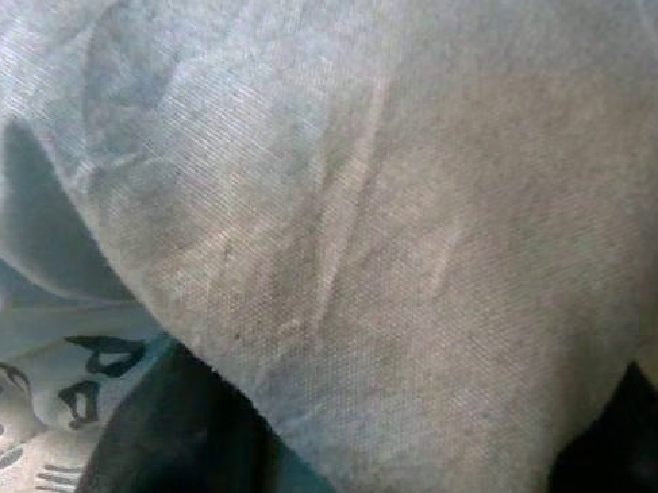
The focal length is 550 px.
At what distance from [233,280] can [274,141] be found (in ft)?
0.049

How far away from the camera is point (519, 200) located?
0.055m

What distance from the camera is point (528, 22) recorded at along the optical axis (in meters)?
0.059

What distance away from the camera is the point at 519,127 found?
5.7cm

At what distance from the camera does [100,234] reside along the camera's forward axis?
0.061 m

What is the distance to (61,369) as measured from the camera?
10.9 centimetres

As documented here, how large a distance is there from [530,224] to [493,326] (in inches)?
0.42

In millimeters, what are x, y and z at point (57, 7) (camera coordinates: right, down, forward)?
(-30, -27, 64)

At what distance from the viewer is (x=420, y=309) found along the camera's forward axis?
0.055 m

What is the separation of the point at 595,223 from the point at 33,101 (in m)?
0.061

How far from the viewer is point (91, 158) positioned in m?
0.061

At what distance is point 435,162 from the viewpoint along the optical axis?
0.056 m

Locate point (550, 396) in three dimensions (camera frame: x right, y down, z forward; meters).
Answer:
(0.022, 0.015, 0.054)

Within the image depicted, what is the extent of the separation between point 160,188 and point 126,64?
0.014m

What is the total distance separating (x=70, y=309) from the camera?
89 millimetres

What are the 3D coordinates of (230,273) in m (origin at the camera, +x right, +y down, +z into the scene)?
(-0.010, 0.003, 0.057)

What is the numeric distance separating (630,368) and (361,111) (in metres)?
0.043

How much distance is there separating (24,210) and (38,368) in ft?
0.180
